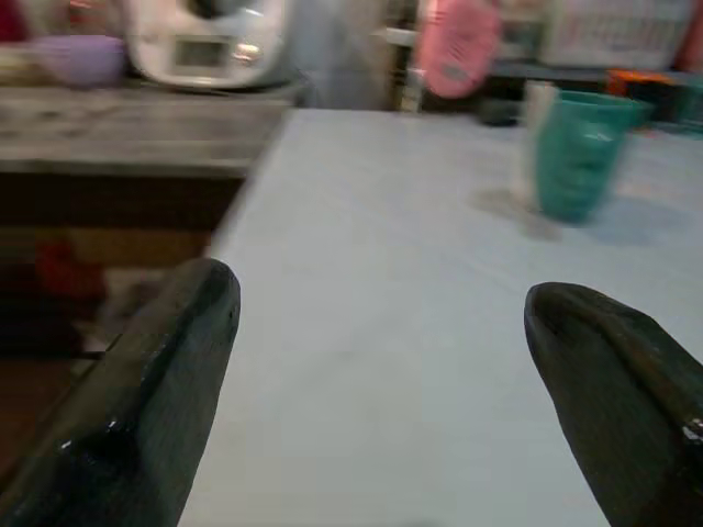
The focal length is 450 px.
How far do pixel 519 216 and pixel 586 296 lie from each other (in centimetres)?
30.7

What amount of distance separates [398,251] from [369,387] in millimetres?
134

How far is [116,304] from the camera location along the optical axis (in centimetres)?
100.3

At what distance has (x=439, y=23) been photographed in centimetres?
67.7

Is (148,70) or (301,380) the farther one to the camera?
(148,70)

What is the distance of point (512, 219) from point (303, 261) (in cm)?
18.6

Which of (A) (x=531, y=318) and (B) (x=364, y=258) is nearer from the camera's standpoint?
(A) (x=531, y=318)

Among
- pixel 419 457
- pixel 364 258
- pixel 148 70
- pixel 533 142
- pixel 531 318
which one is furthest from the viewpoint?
pixel 148 70

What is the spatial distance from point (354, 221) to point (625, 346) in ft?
0.973

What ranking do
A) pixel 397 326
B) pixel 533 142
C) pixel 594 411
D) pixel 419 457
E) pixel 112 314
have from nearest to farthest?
pixel 594 411, pixel 419 457, pixel 397 326, pixel 533 142, pixel 112 314

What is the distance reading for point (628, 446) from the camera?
0.067 metres

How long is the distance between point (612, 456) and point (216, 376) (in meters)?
0.070

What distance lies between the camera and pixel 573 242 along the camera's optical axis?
33.8cm

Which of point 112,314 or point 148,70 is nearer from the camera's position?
point 148,70

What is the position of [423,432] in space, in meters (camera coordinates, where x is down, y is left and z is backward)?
(0.069, -0.028, -0.180)

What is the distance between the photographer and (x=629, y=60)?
0.776 meters

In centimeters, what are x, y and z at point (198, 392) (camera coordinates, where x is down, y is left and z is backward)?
(2.3, 2.7, -7.6)

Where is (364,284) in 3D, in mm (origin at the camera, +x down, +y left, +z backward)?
(15, -6, -276)

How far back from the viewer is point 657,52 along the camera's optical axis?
77.3 centimetres

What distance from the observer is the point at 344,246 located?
1.051 feet

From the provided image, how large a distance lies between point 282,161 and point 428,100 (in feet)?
1.316

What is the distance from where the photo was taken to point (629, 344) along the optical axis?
0.071m

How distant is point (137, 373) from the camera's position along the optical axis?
6.1 centimetres
